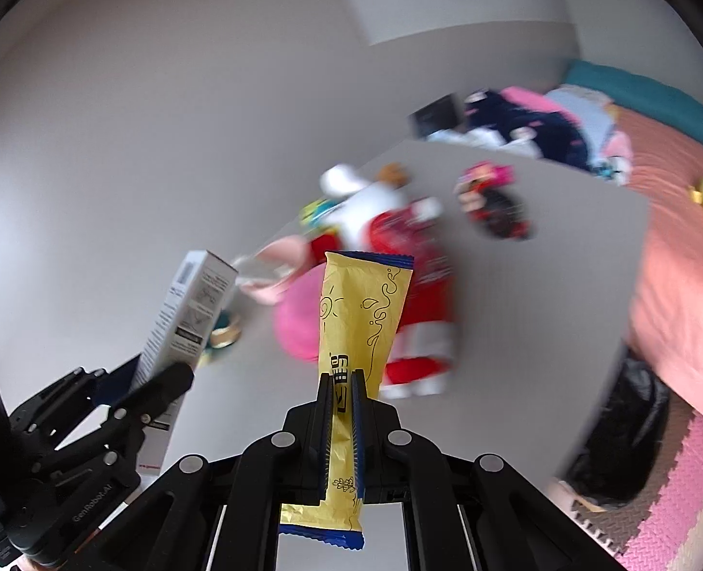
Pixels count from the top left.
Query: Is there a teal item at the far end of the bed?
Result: Yes, there is.
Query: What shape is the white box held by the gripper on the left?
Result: A long rectangular box
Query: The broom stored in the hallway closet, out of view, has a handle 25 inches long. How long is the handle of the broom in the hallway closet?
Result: 25 inches
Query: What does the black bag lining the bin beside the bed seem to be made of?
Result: It seems to be made of thin plastic.
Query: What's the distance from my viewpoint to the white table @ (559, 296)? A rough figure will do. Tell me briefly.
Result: I'd estimate 24 cm.
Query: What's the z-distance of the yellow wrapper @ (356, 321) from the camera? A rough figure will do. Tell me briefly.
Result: Around 13 cm.
